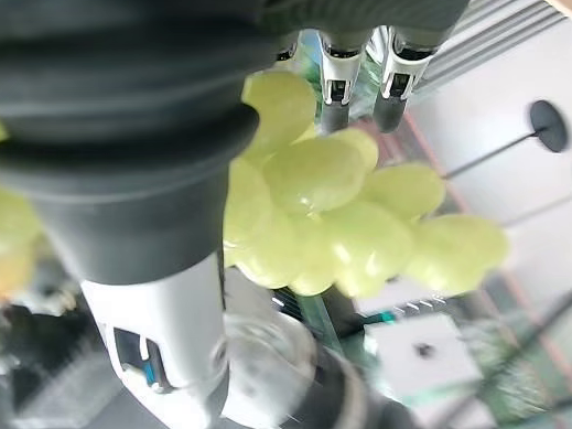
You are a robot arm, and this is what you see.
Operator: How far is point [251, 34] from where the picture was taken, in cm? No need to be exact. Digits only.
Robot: 6
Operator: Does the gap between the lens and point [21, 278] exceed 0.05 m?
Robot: Yes.
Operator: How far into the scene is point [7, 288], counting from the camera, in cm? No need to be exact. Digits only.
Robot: 12
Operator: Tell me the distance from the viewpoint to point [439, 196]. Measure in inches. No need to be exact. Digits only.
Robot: 6
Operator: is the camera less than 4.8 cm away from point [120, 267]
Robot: No.
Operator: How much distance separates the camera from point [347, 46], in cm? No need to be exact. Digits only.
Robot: 13
